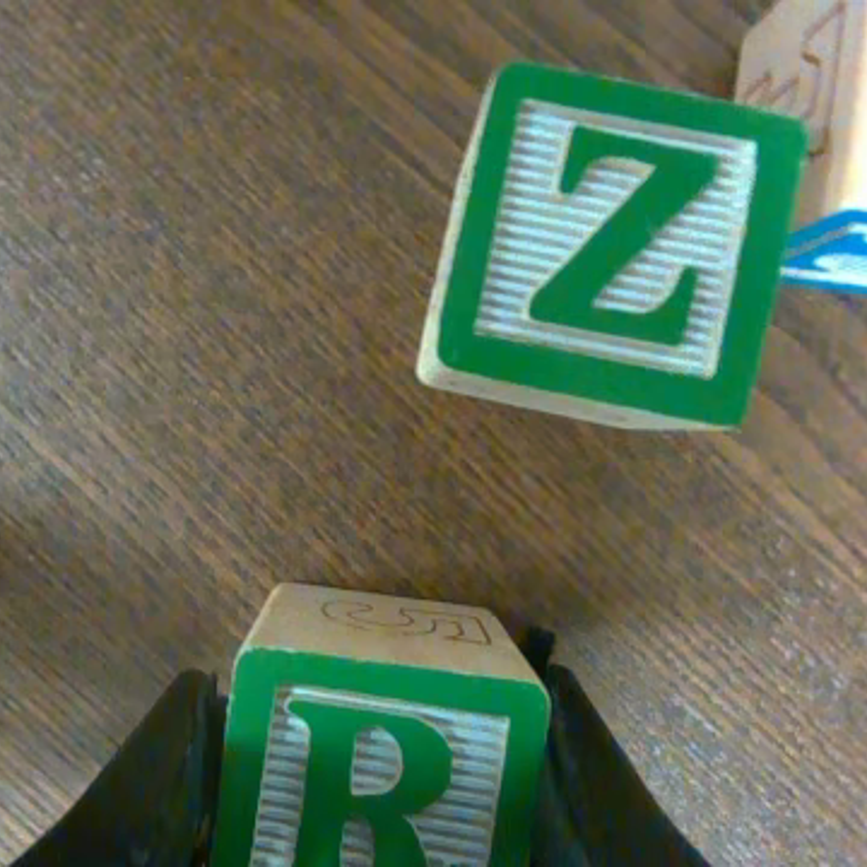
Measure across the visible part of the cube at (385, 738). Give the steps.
True span ~ 3.1 cm
Endpoints: (226, 722), (543, 755)
Span in the image = sqrt((543 - 226)**2 + (755 - 722)**2) = 319 px
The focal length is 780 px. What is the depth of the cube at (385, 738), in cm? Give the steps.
Distance from the camera = focal length * true span / span in the image = 780 * 3.1 / 319 = 7.6 cm
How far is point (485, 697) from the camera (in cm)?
7.5
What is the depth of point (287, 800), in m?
0.075
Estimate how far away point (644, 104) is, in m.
0.075
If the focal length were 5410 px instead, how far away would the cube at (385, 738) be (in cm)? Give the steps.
Distance from the camera = focal length * true span / span in the image = 5410 * 3.1 / 319 = 52.6 cm
